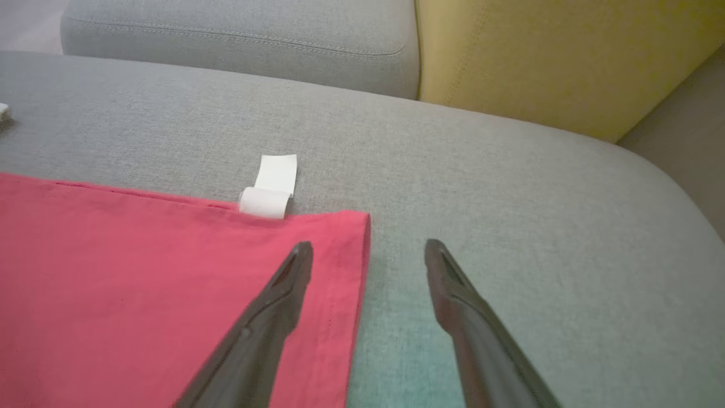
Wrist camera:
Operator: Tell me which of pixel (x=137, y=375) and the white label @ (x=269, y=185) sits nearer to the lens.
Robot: Pretty sure it's pixel (x=137, y=375).
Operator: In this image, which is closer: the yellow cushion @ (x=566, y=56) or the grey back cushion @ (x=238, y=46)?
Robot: The yellow cushion, it seems.
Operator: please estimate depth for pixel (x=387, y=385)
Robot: Approximately 13.4 cm.
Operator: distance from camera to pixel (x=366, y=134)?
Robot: 23.4 cm or so.
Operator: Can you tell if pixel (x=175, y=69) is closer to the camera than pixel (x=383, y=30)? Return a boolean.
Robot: True
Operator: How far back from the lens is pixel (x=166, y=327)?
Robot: Roughly 13.2 cm.
